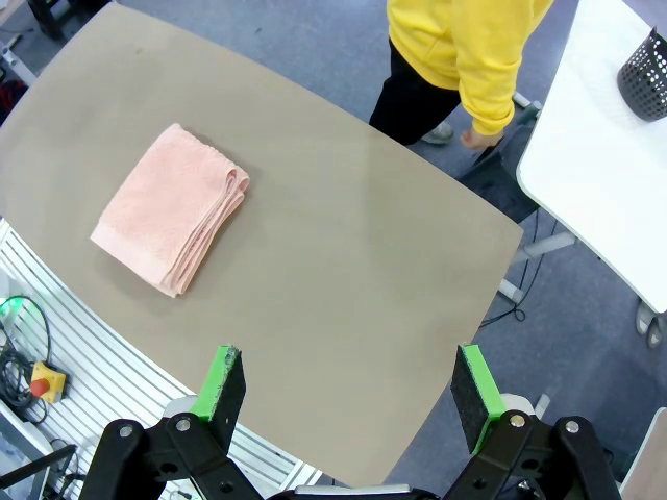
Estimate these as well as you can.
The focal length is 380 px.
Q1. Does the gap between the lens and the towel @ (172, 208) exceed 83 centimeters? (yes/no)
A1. no

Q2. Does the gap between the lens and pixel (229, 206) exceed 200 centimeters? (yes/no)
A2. no

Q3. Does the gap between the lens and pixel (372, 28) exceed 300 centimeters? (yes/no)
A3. no

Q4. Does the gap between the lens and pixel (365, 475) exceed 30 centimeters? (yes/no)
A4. yes

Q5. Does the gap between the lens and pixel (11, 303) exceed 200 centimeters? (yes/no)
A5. no

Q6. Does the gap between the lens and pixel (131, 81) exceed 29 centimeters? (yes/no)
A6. yes

